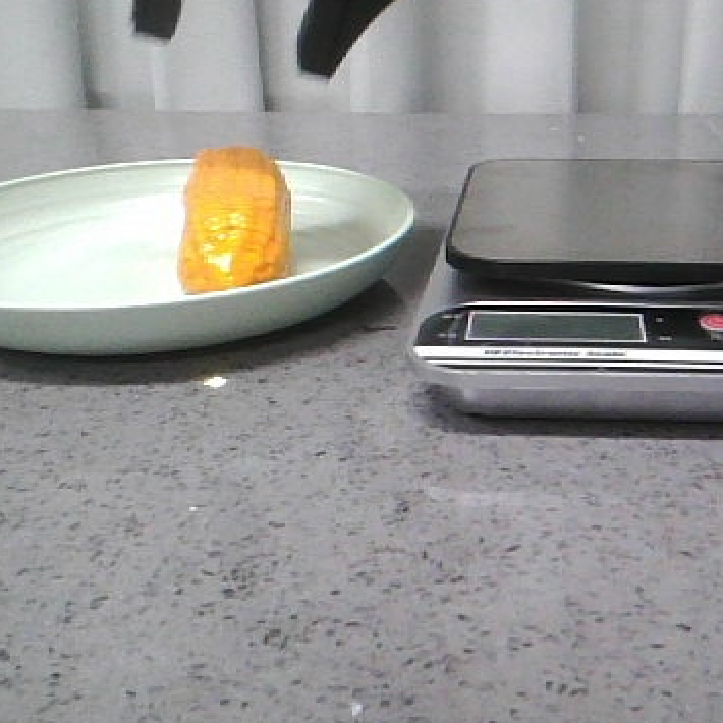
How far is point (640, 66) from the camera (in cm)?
82.0
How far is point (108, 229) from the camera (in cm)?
46.3
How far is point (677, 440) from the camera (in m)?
0.289
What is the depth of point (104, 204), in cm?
46.8
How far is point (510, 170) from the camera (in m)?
0.785
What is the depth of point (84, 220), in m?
0.460
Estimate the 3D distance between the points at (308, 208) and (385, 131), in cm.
31.5
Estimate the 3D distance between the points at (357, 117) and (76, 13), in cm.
22.8
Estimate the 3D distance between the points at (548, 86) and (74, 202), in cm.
39.5
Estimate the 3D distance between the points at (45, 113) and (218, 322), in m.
0.557
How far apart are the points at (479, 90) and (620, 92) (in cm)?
12.3
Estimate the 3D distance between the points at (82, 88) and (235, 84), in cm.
13.8
